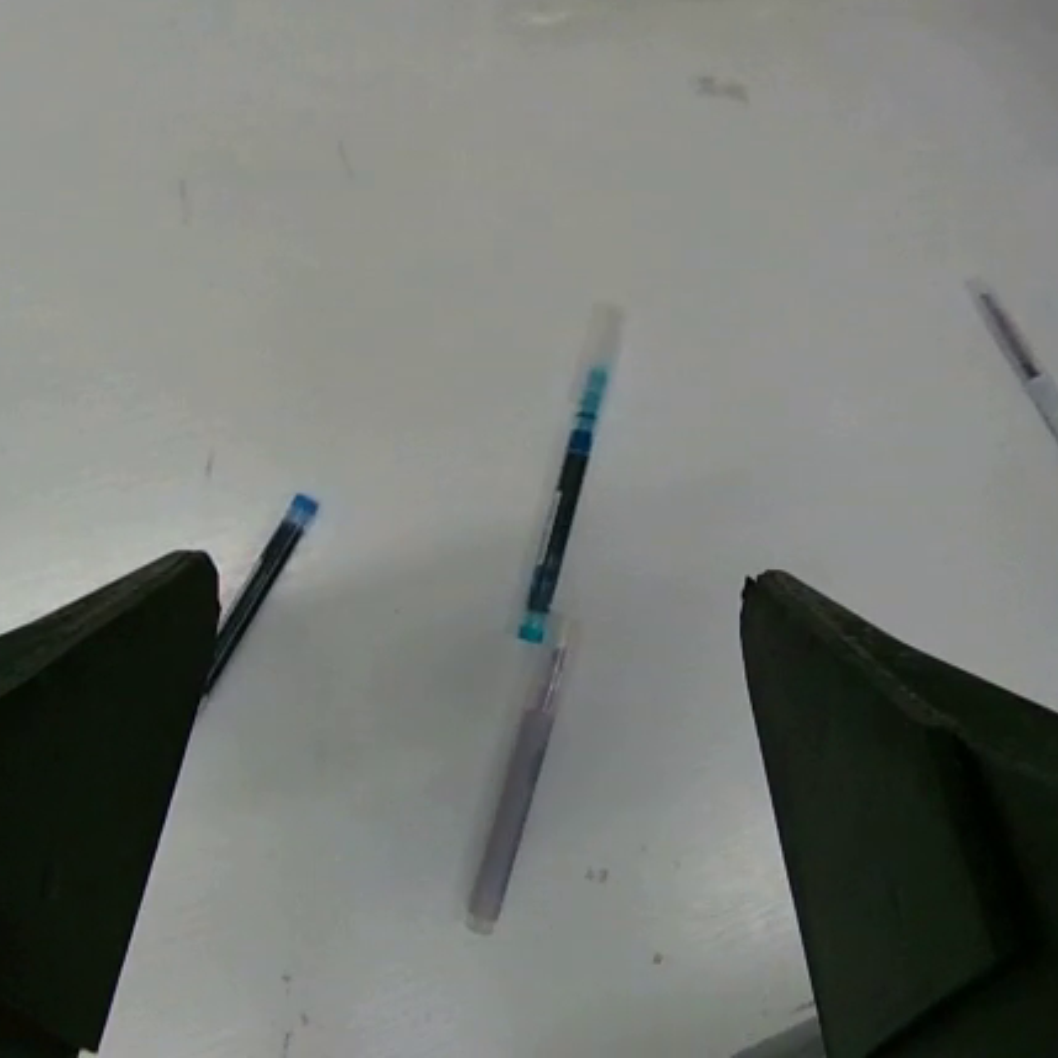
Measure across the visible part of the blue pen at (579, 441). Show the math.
Physical span ≈ 14.2 cm
Opposite edges: (530, 642), (613, 307)
Span in the image = √((613 - 530)² + (642 - 307)²) = 345 px
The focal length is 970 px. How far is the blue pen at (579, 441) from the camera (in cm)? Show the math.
Depth = focal length · physical span / span in the image = 970 · 14.2 / 345 = 39.9 cm
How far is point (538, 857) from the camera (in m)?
0.364
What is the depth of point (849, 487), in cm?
42.0
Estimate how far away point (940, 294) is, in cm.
44.8
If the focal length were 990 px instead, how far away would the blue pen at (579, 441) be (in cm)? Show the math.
Depth = focal length · physical span / span in the image = 990 · 14.2 / 345 = 40.7 cm
